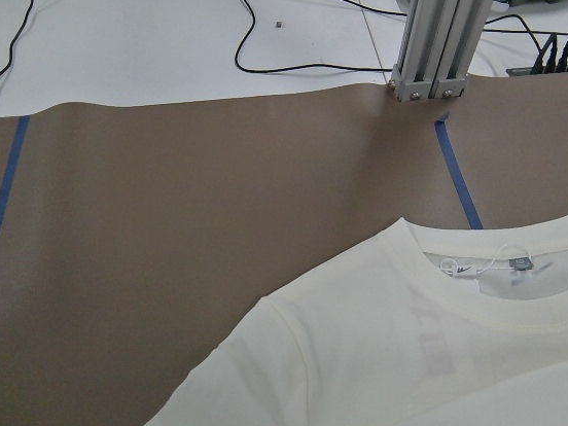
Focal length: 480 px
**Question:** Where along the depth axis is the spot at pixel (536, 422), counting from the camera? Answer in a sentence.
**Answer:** From the viewpoint of this photo, the spot at pixel (536, 422) is 30.3 centimeters away.

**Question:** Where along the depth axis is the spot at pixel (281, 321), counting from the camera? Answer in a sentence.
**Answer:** From the viewpoint of this photo, the spot at pixel (281, 321) is 34.6 centimeters away.

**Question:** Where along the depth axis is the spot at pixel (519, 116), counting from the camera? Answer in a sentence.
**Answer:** From the viewpoint of this photo, the spot at pixel (519, 116) is 46.4 centimeters away.

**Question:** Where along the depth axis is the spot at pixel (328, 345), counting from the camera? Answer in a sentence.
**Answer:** From the viewpoint of this photo, the spot at pixel (328, 345) is 33.6 centimeters away.

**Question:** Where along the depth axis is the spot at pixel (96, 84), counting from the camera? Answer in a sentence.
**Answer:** From the viewpoint of this photo, the spot at pixel (96, 84) is 66.1 centimeters away.

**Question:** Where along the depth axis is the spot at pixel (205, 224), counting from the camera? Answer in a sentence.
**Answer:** From the viewpoint of this photo, the spot at pixel (205, 224) is 39.8 centimeters away.

